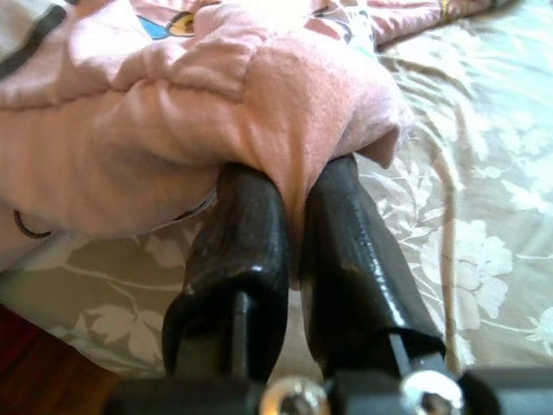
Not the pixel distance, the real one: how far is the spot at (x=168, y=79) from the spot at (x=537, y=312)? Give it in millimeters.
Approximately 398 millimeters.
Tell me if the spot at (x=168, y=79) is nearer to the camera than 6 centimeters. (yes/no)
No.
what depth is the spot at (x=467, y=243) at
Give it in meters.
The spot at (x=467, y=243) sits about 0.357 meters away.
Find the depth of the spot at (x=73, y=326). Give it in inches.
12.3 inches, roughly.
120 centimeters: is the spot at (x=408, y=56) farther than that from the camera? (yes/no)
No.
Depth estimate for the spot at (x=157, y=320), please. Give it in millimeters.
Somewhere near 283 millimeters.
